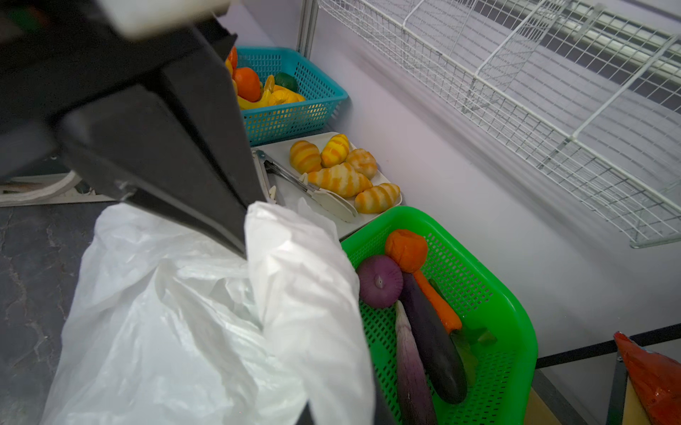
Question: If every pixel's x were replaced by width minus x, which side would the green basket near (486, 306) land on, right or left?
Answer: left

Question: If the gripper must move away from the onion near (379, 272), should it shift left or right in this view?
Answer: left

